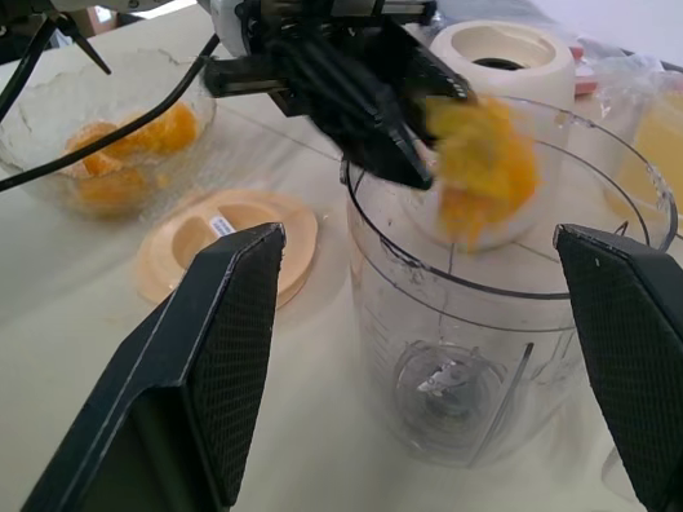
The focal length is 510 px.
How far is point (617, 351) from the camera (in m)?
0.076
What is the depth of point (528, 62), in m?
0.390
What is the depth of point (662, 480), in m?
0.065
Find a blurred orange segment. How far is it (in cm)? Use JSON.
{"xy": [486, 162], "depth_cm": 15.7}
